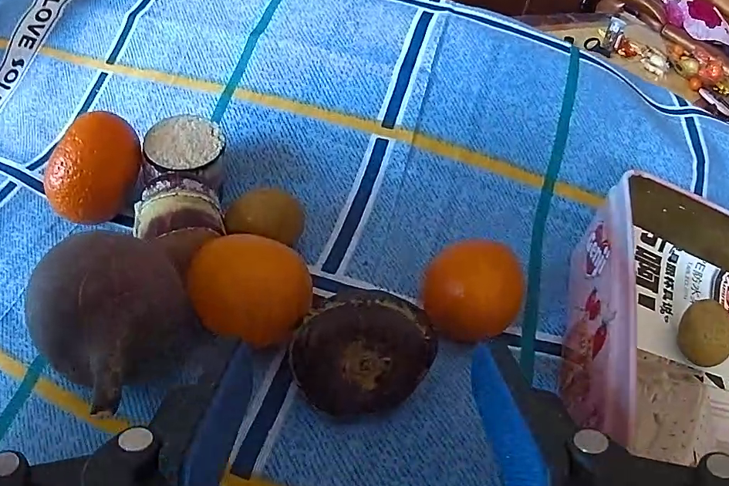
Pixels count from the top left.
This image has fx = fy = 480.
Input: Which lies at the greater depth: the blue checked cloth or the dark brown fruit @ (363, 348)?
Output: The blue checked cloth
Input: From this photo, how wide is the dark brown fruit @ (363, 348)?
Output: 37 millimeters
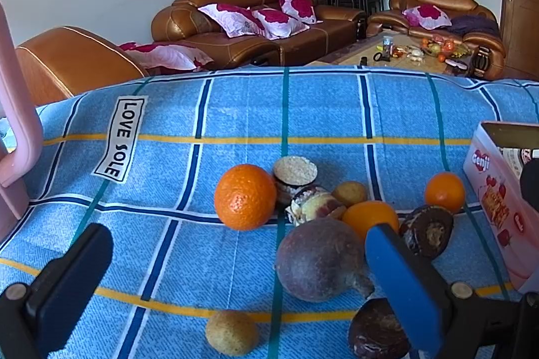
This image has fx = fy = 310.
Input: Which lies at the greater depth: the small yellow-green round fruit @ (231, 332) or the big orange @ (245, 194)?
Output: The big orange
Input: From this photo, how wide is the big orange @ (245, 194)?
Output: 42 millimeters
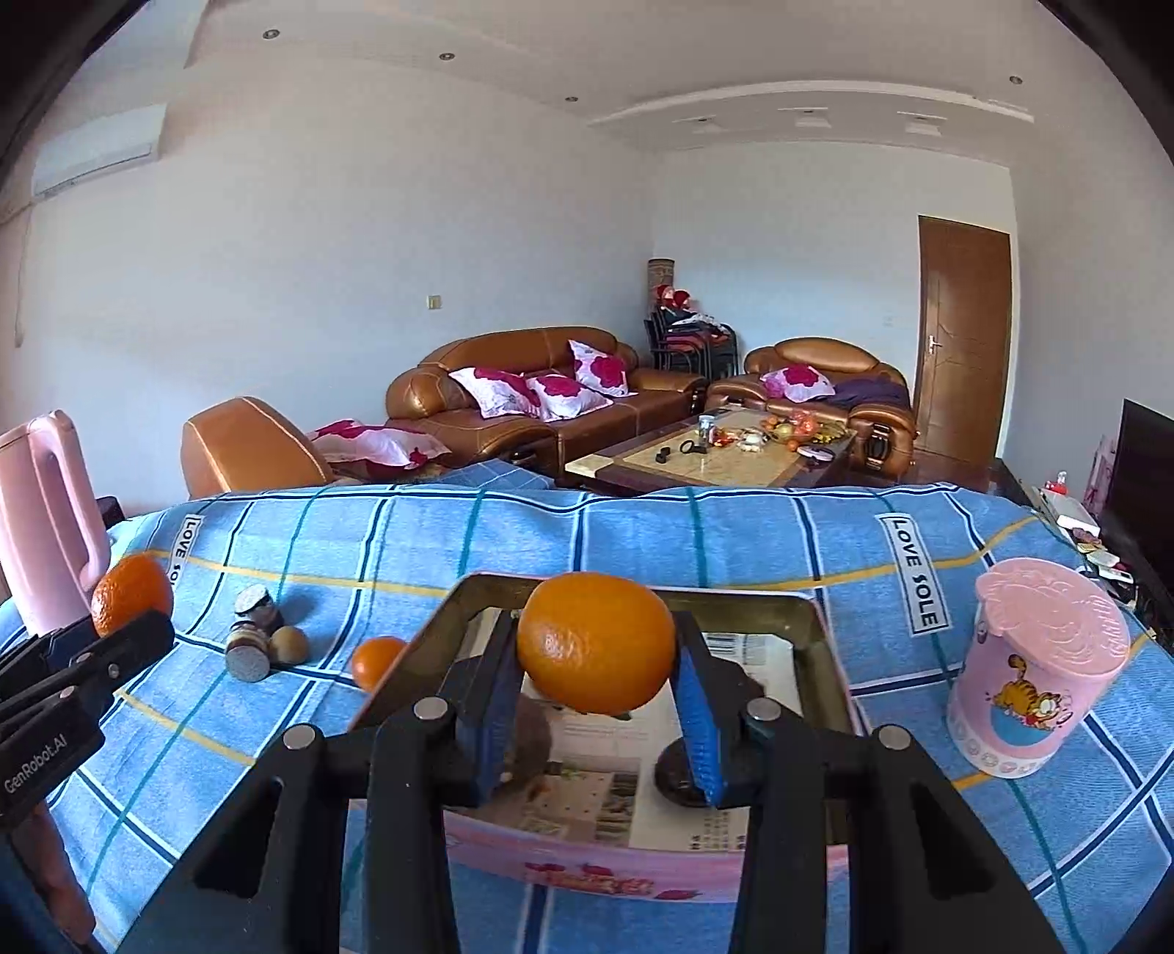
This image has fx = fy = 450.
Input: From this photo, how wide is the orange @ (596, 637)?
Output: 37 millimeters
